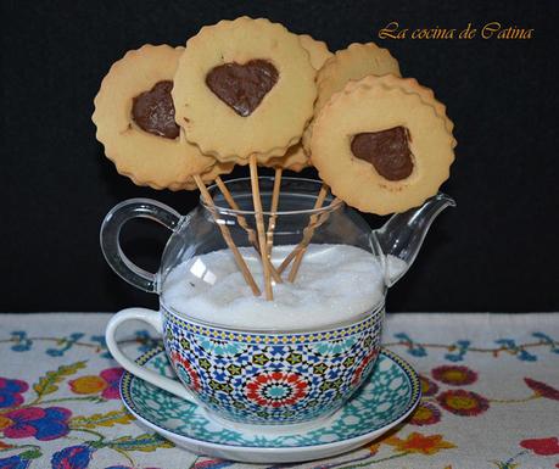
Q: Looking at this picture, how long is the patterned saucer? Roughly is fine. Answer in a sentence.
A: Based on the photo, the length of the patterned saucer is estimated at 144 millimetres.
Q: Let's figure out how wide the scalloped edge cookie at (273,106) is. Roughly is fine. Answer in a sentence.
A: A gripper closing on the scalloped edge cookie at (273,106) needs an opening of about 70 millimetres.
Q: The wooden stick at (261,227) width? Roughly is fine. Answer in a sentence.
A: The wooden stick at (261,227) measures 4 millimetres across.
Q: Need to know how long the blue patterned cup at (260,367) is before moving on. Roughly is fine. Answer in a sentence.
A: The true length of the blue patterned cup at (260,367), not its pixel size, is 130 millimetres.
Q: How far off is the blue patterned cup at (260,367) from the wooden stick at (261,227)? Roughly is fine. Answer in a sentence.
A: Between the wooden stick at (261,227) and the blue patterned cup at (260,367), the distance is 69 millimetres.
